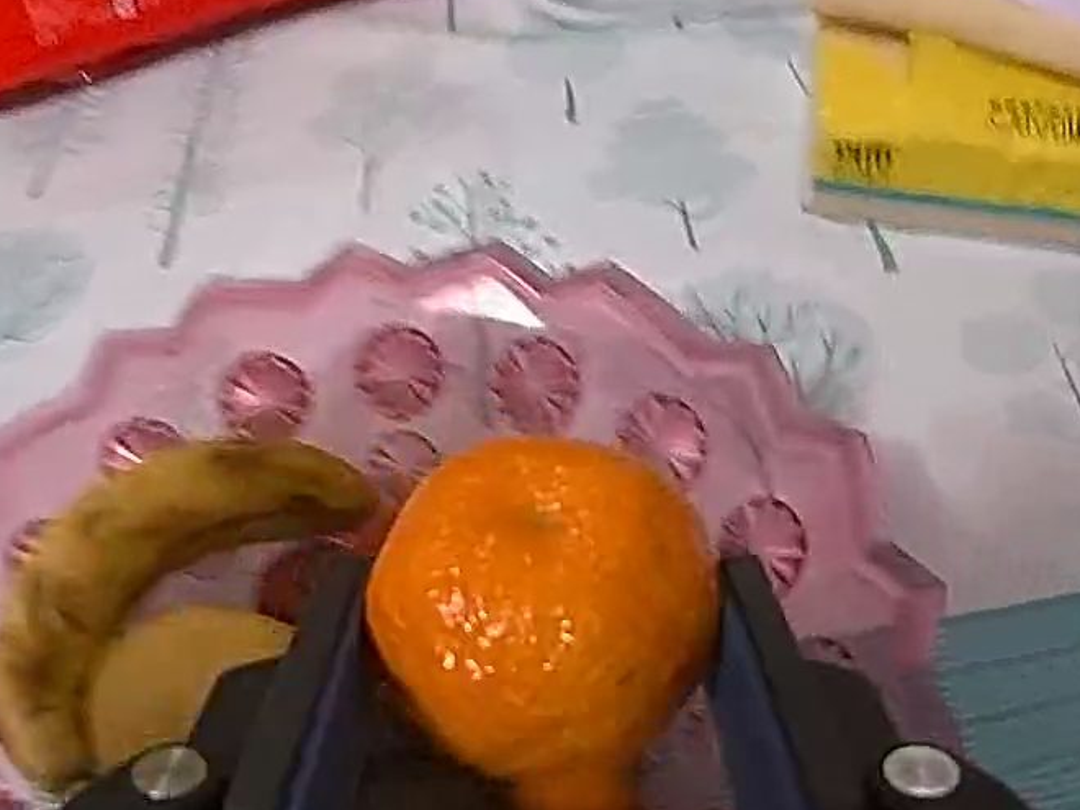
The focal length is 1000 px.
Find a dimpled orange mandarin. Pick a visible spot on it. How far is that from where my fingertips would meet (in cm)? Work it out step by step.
Where the fingertips would meet: at (549, 594), depth ~ 12.9 cm
Dimpled orange mandarin: at (540, 607), depth ~ 9.9 cm
Forward = object depth - fingertip depth = 9.9 - 12.9 = -3.0 cm
Right of the fingertips ~ -0.1 cm
Down from the fingertips ~ -0.7 cm
Distance = sqrt(forward**2 + right**2 + down**2) = sqrt((-3.0)**2 + (-0.1)**2 + (-0.7)**2) = 3.1 cm
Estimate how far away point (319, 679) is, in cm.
9.3
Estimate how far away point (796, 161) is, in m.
0.42
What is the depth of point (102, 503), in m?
0.26
